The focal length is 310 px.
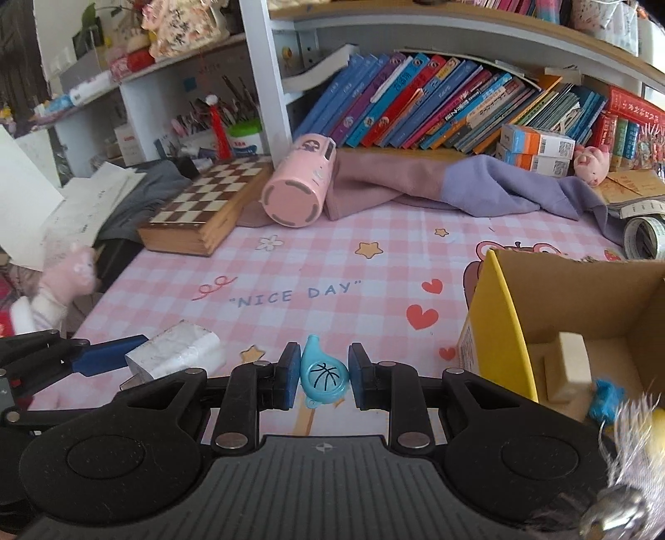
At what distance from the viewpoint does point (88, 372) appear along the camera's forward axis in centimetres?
13.7

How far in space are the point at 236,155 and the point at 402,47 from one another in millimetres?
457

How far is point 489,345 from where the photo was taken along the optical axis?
7.42 inches

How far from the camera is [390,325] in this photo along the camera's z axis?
0.310 metres

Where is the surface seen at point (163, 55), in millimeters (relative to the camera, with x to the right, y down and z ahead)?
(-296, -414, 411)

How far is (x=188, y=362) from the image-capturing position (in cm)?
15.9

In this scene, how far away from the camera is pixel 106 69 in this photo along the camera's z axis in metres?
0.663

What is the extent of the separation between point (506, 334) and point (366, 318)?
17.3 cm

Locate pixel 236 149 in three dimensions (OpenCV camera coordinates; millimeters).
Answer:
(-187, -278, 620)

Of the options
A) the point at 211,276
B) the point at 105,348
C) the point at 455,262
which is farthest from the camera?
the point at 211,276

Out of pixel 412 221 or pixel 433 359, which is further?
pixel 412 221

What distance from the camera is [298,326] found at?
32.5 centimetres

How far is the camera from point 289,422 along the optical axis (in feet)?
0.805

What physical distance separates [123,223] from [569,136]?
2.882 ft

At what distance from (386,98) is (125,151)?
0.728 meters

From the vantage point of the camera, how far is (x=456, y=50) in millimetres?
506

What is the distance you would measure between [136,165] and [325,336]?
0.657m

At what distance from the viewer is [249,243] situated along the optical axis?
45.0cm

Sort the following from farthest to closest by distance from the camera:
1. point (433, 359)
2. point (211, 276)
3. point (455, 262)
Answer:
point (211, 276), point (455, 262), point (433, 359)

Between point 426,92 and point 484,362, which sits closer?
point 484,362

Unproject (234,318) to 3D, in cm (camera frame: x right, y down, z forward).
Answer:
(-10.0, 4.7, 34.2)

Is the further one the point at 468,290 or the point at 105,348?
the point at 468,290

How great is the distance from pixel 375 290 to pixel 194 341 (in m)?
0.226
